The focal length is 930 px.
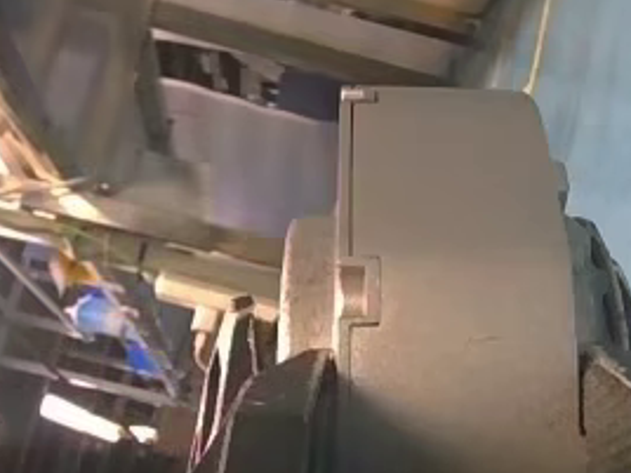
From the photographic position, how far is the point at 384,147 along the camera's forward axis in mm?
110

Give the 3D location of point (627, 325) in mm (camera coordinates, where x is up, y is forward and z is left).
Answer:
(-10, 106, -36)

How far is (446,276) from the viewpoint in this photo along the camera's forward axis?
0.320 ft

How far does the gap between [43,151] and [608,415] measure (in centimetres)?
80.4

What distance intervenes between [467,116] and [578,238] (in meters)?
0.02

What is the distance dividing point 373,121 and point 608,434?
4.8 centimetres

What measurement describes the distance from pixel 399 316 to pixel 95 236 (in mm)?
876

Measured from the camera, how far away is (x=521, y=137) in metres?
0.11

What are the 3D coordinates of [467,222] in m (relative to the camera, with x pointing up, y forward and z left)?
(0.001, 0.102, -0.017)

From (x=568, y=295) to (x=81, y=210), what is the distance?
2.778ft

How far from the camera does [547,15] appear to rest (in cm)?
73.0

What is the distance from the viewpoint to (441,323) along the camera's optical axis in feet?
0.31

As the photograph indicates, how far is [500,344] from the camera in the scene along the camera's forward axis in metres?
0.09

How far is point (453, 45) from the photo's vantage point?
0.99 m

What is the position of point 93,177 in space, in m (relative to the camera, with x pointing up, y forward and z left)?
(0.055, 0.902, 0.211)

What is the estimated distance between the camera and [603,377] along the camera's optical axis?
0.09m

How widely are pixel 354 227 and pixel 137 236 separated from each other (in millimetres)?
859

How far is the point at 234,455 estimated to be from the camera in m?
0.07
